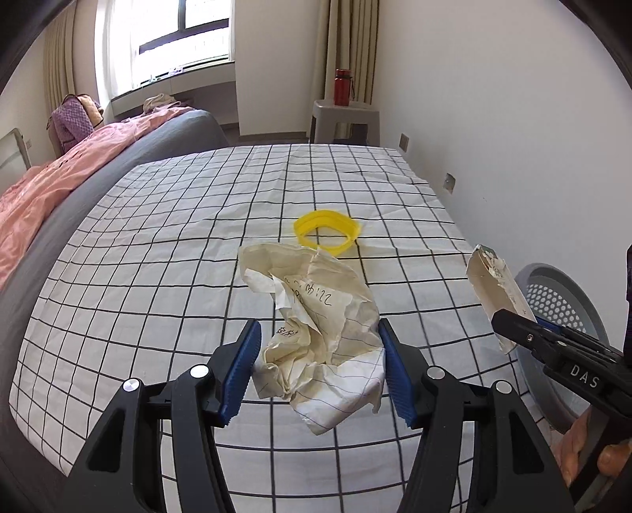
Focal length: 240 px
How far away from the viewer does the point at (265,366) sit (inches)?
3.5 inches
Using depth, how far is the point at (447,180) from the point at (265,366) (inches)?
38.9 inches
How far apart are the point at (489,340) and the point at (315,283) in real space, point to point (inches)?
8.4 inches
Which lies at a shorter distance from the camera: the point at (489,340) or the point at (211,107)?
The point at (489,340)
